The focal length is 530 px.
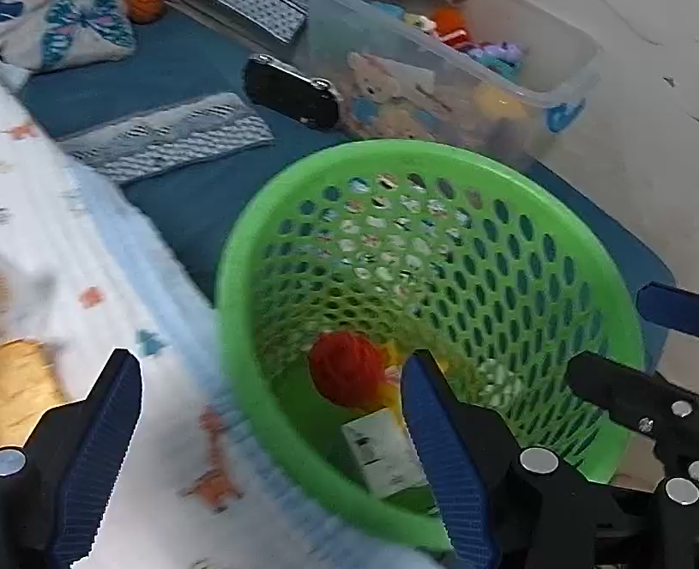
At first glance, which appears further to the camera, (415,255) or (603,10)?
(603,10)

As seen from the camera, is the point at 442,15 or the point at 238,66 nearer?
the point at 442,15

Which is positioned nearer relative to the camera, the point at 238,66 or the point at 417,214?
the point at 417,214

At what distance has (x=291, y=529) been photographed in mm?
209

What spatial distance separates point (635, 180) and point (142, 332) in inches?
33.49

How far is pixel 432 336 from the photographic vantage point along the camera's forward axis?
495 mm

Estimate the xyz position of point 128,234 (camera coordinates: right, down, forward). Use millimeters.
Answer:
(-128, -28, 287)

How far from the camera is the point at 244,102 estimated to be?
33.66 inches

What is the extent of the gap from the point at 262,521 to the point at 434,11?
0.894m

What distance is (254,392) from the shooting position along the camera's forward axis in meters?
0.237

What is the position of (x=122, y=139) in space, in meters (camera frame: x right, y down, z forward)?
(-0.357, -0.227, 0.758)

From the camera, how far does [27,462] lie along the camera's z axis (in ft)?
0.227

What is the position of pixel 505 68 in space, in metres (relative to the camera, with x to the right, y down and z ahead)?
(0.266, -0.342, 0.789)

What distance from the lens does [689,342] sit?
886 millimetres

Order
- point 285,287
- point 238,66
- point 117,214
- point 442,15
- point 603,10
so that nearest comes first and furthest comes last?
point 117,214
point 285,287
point 603,10
point 442,15
point 238,66

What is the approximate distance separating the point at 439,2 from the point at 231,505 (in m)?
0.891

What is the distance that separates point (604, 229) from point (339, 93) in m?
0.505

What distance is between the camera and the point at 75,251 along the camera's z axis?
0.877 ft

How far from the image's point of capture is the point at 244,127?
804 millimetres

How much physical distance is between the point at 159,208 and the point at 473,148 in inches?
17.32

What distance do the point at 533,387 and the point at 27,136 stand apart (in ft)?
1.396

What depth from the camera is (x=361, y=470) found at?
369mm

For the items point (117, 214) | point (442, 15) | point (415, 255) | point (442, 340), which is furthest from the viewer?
point (442, 15)
